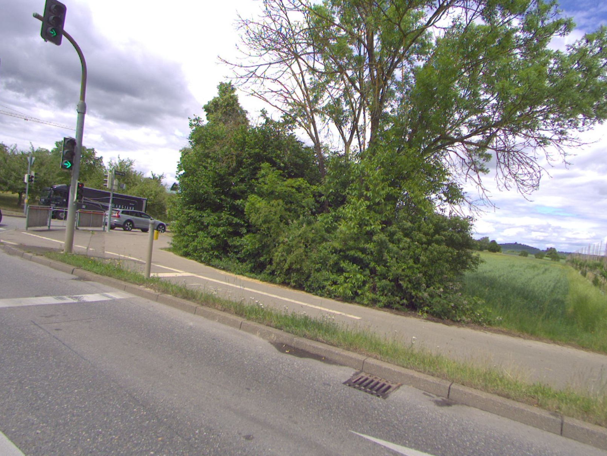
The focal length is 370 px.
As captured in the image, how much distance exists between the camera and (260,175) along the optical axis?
44.4 ft

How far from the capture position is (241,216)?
47.4ft

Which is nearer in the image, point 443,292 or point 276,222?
point 443,292

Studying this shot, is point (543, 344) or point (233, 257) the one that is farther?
point (233, 257)

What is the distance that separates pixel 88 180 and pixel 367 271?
50531mm

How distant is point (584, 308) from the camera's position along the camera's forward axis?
43.1ft

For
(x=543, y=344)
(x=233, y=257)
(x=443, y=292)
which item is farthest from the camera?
(x=233, y=257)

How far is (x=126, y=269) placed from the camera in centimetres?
900

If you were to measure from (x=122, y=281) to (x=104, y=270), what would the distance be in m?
0.87

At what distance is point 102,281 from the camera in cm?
770

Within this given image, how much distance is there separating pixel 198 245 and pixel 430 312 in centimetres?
864

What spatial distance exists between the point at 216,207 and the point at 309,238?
594 cm

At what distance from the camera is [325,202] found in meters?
14.6

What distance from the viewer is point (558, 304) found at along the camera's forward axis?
14601mm

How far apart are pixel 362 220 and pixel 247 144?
5.49 metres

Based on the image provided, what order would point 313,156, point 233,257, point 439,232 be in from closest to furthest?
point 439,232
point 233,257
point 313,156

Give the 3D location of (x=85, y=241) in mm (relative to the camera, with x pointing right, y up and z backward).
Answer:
(-9069, -561, -16073)

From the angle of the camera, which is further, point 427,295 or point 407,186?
point 407,186

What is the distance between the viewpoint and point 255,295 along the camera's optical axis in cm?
943

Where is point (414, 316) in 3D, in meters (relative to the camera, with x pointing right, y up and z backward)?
(2.97, -2.28, -9.82)

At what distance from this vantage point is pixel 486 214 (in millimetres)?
17886

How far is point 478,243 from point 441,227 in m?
1.40

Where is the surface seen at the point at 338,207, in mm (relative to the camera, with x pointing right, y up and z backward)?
(1316, 724, -14017)
